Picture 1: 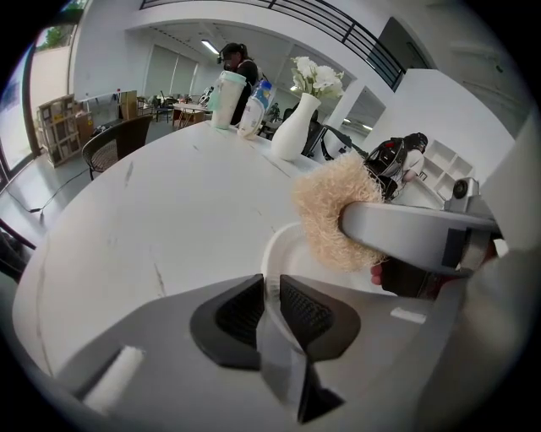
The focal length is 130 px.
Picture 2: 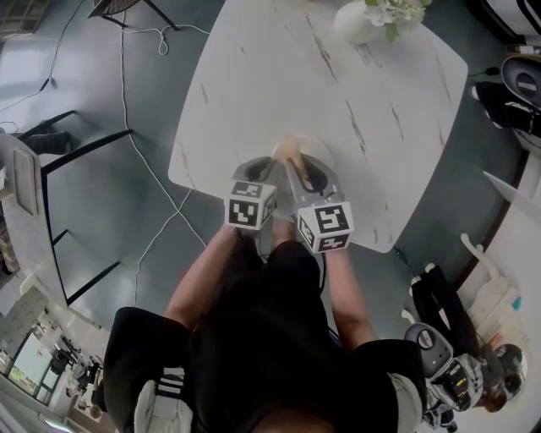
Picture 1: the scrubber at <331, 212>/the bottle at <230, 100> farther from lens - the bottle
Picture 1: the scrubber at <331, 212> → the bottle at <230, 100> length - 47 cm
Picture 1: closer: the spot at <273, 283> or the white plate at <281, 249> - the spot at <273, 283>
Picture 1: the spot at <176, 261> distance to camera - 9 cm
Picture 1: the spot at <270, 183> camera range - 24 cm
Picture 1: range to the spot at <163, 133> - 191 cm
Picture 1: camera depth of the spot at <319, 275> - 14 cm
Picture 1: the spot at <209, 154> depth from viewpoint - 23 cm
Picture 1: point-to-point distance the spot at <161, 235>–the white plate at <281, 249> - 12 cm
